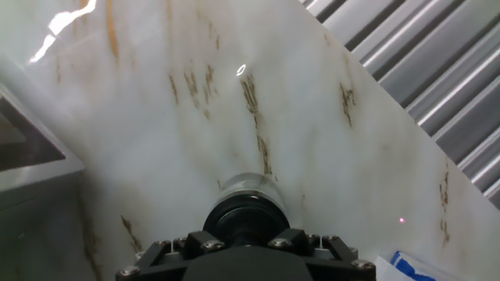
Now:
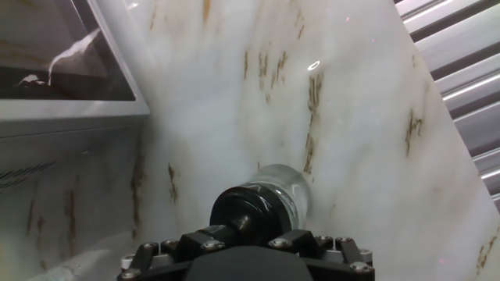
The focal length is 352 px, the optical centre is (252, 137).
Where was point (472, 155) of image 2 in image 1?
[404, 107]
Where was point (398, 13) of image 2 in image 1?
[300, 2]
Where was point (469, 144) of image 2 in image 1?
[398, 99]
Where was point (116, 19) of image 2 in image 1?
[15, 81]
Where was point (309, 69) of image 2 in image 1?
[238, 74]
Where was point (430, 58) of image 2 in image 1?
[339, 33]
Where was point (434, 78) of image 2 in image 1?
[349, 49]
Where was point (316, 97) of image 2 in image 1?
[252, 98]
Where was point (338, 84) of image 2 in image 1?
[269, 80]
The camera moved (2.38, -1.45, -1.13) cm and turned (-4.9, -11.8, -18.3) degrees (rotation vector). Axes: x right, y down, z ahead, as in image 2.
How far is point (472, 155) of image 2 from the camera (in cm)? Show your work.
Same point in image 1: (404, 107)
Lens distortion: small
With the camera's turn undone = (404, 107) rotated by (4.9, 11.8, 18.3) degrees = (507, 140)
Parallax in x = 507 - 472 = 35 px
Pixels from centre = 507 - 252 = 255 px
Depth = (focal length · move right - pixels from centre · move ahead) / parallax = (352 · 2.38 - 255 · (-1.13)) / 35 = (837.76 - (-288.15)) / 35 = 1125.91 / 35 = 32.2 cm
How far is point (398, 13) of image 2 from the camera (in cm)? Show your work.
Same point in image 1: (300, 2)
Lens distortion: small
With the camera's turn undone = (300, 2) rotated by (4.9, 11.8, 18.3) degrees = (430, -7)
Parallax in x = 430 - 398 = 32 px
Pixels from centre = 430 - 252 = 178 px
Depth = (focal length · move right - pixels from centre · move ahead) / parallax = (352 · 2.38 - 178 · (-1.13)) / 32 = (837.76 - (-201.14)) / 32 = 1038.9 / 32 = 32.5 cm
